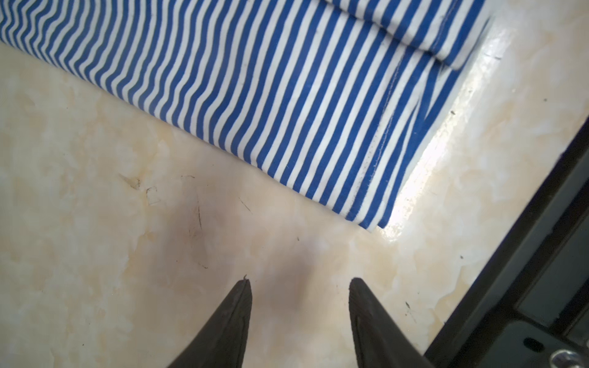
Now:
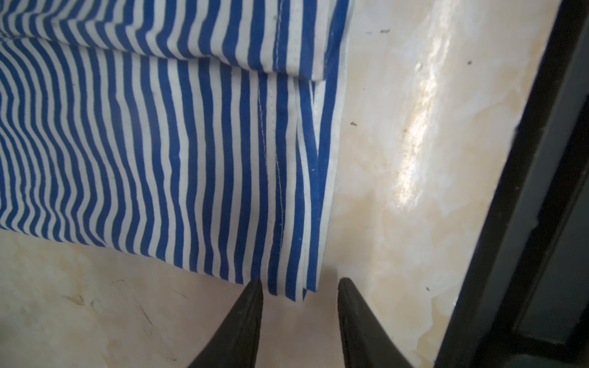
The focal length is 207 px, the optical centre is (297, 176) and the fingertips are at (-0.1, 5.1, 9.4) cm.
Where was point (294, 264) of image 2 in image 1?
[378, 200]
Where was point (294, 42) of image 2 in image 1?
[451, 37]
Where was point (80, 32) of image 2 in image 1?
out of view
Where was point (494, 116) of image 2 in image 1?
[549, 142]
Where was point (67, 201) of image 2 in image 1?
[189, 87]
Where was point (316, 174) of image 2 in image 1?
[415, 137]
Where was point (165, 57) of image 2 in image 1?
[345, 10]
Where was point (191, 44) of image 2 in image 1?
[378, 10]
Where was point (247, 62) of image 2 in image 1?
[413, 37]
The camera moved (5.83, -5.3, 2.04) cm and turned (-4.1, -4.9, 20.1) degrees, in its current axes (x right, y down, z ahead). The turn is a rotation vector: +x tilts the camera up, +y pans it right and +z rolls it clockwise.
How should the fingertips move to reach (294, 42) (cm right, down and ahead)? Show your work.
Match in image 1: (451, 37)
Lens distortion: small
Without the rotation = (451, 37) rotated by (4.1, 4.9, -20.1) degrees = (422, -50)
Disparity in x = 422 - 294 = 128 px
Pixels from centre = 422 - 297 = 125 px
Depth = (focal length · move right - pixels from centre · move ahead) / disparity = (207 · 5.83 - 125 · 2.04) / 128 = (1206.81 - 255) / 128 = 951.81 / 128 = 7.4 cm
Right of the camera ≈ -0.1 cm
Down from the camera ≈ -4.5 cm
Offset = (right, down, depth) - fingertips = (-0.1, -4.5, 7.4) - (-0.1, 5.1, 9.4) = (0.0, -9.6, -2.0) cm
Between the fingers? no
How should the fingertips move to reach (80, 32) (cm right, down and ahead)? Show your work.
Match in image 1: out of view, so can't triangulate
Depth by eye ≈ 9.6 cm
Right of the camera ≈ -10.2 cm
Down from the camera ≈ -6.2 cm
Offset = (right, down, depth) - fingertips = (-10.2, -6.2, 9.6) - (-0.1, 5.1, 9.4) = (-10.1, -11.3, 0.2) cm
Between the fingers? no
